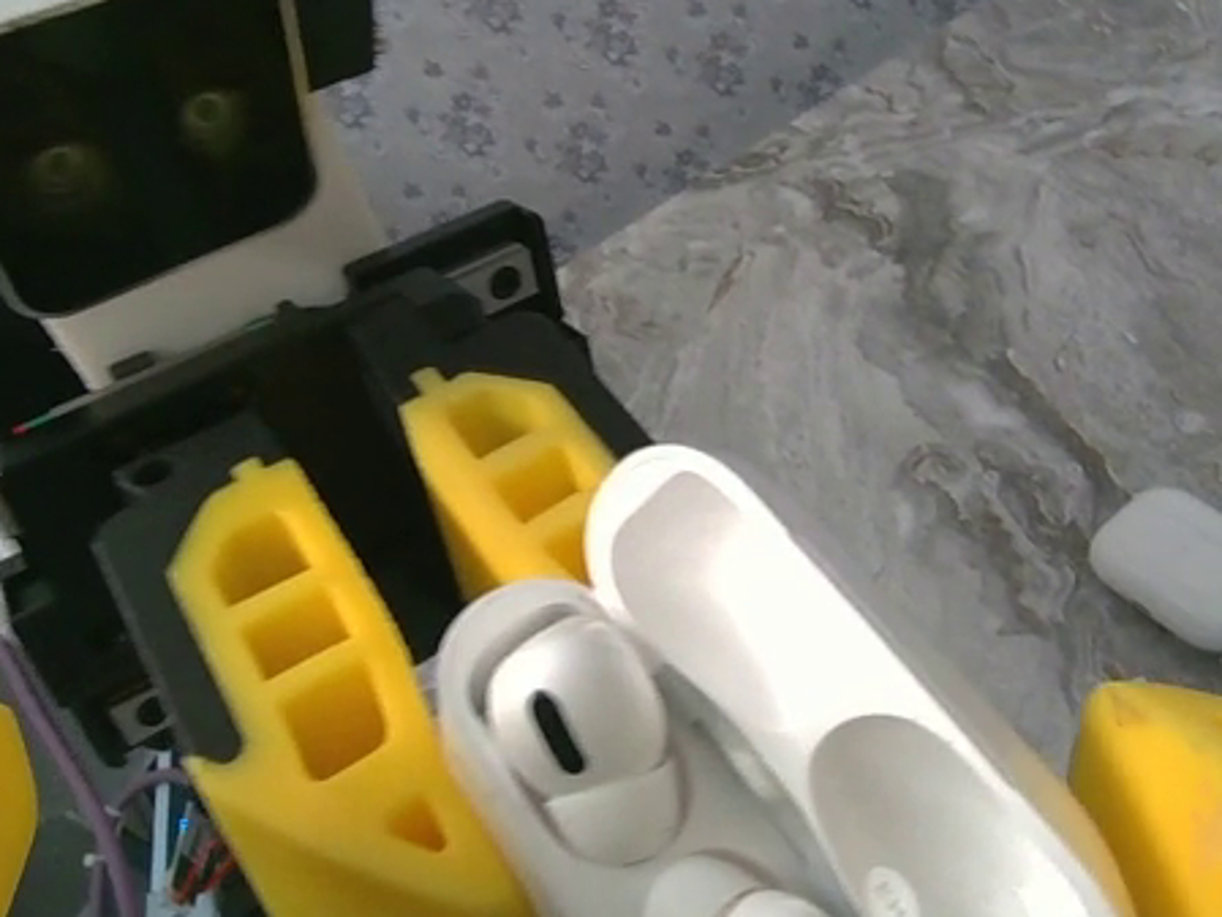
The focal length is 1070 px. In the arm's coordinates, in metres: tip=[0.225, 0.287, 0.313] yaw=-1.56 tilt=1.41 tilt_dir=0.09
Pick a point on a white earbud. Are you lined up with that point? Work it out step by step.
White earbud: at (575, 706)
Going straight down, the gripper lands at: (552, 742)
Error right in the picture ≈ 0.004 m
Error up in the picture ≈ 0.001 m
Picture right, in the arm's axes = (cos(yaw), sin(yaw)) = (cos(-1.56), sin(-1.56)) = (0.011, -1.000)
Picture up, in the arm's axes = (-sin(yaw), cos(yaw)) = (1.000, 0.011)
Move = error right * picture right + error up * picture up = 0.004 * (0.011, -1.000) + 0.001 * (1.000, 0.011) = (0.001, -0.004) m
Goal = tip + move = (0.225, 0.287) + (0.001, -0.004) = (0.226, 0.283) m
Distance to move = sqrt(0.001^2 + (-0.004)^2) = 0.004 m
Lined up (within 0.02 m)? 0.004 < 0.02, so yes
